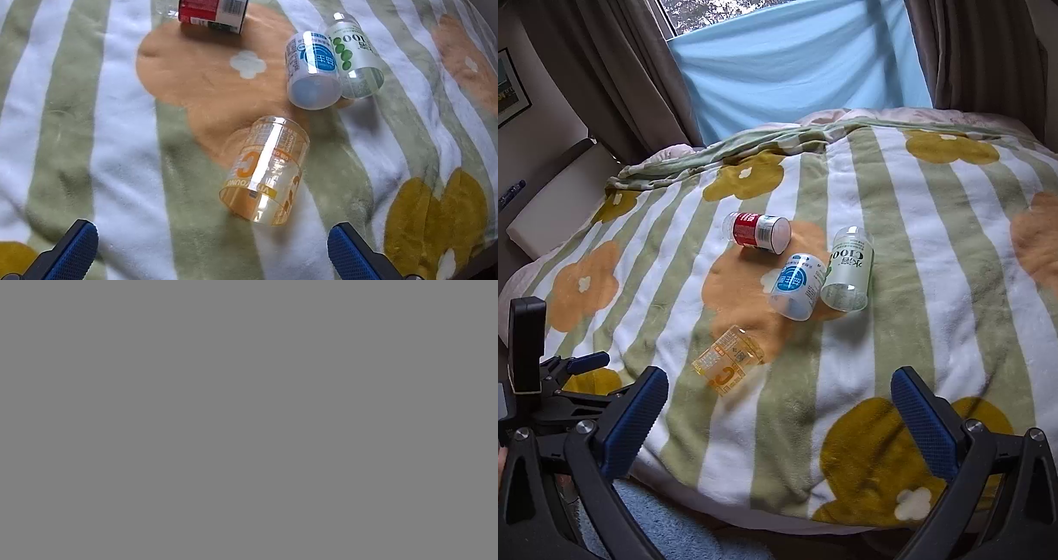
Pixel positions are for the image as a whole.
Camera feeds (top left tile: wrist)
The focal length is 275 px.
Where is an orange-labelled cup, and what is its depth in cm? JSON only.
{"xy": [264, 171], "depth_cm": 20.4}
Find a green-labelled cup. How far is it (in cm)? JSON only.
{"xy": [354, 58], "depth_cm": 27.6}
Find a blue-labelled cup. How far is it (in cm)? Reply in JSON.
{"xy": [311, 70], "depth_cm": 25.6}
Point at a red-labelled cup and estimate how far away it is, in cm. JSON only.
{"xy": [211, 5], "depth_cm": 32.7}
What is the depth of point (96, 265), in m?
0.20
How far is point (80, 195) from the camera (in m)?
0.23
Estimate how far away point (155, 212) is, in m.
0.23
